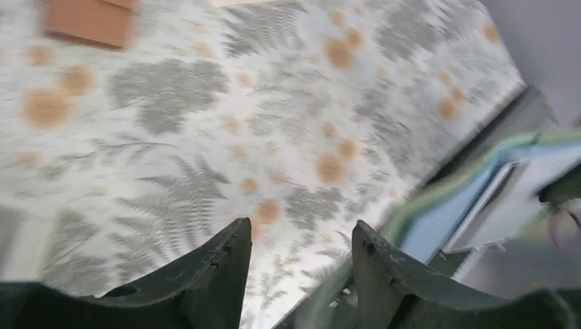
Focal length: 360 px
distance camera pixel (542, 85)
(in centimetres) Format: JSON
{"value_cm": 71.3}
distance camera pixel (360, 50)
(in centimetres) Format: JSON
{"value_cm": 53.9}
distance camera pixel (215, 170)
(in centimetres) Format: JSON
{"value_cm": 42.0}
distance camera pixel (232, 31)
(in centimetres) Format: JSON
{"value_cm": 45.7}
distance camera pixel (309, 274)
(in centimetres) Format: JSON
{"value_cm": 44.5}
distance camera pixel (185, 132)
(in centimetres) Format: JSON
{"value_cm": 41.3}
